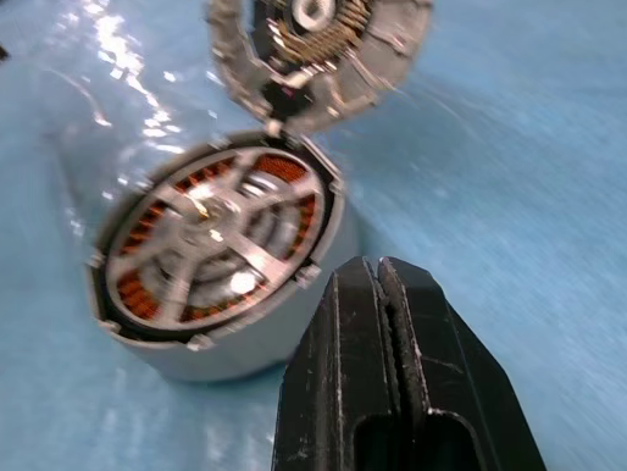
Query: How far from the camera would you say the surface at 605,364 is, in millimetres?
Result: I'd estimate 133 millimetres.
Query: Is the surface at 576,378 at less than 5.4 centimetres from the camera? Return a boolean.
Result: False
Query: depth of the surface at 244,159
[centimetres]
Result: I'd estimate 18.7 centimetres.
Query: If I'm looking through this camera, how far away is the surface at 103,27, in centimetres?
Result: About 41.2 centimetres.
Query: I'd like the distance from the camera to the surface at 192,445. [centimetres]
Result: Somewhere near 15.5 centimetres.
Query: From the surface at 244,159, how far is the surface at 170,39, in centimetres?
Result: My estimate is 21.9 centimetres.
